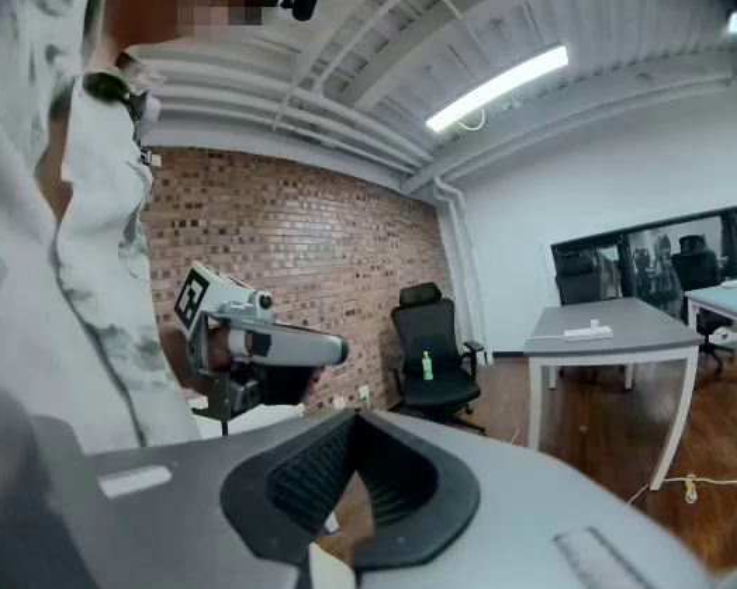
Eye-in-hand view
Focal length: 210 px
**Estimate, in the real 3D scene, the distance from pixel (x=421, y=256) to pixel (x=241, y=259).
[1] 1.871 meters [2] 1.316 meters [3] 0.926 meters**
1

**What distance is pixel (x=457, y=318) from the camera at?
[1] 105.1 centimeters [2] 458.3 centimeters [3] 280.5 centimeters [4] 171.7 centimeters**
3

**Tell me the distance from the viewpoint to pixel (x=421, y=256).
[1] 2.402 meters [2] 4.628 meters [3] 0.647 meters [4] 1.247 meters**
1

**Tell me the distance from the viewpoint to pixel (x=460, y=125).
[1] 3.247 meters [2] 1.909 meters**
2

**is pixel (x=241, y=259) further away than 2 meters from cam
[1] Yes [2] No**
2

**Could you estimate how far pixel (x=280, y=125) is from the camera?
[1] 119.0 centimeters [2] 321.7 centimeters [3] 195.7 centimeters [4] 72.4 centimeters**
1

